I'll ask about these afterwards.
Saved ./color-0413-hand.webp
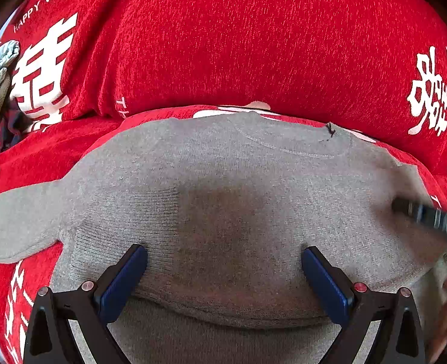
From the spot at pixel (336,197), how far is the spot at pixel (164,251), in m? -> 0.145 m
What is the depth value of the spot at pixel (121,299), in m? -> 0.066 m
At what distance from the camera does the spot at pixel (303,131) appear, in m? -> 0.225 m
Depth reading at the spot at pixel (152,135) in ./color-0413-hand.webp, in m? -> 0.198 m
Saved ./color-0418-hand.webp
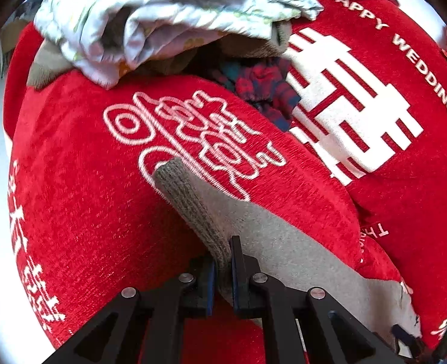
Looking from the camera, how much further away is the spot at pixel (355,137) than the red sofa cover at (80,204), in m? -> 0.187 m
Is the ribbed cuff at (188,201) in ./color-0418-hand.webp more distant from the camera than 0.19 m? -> Nope
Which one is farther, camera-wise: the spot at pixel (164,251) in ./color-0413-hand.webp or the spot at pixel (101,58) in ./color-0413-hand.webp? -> The spot at pixel (101,58) in ./color-0413-hand.webp
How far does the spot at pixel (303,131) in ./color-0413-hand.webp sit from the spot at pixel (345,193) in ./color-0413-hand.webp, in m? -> 0.110 m
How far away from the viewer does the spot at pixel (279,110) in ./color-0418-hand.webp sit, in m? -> 0.313 m
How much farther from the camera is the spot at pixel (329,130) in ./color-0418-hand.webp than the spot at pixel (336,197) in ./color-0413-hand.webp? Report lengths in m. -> 0.185 m
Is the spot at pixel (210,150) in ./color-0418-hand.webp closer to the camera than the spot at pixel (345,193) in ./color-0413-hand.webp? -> Nope
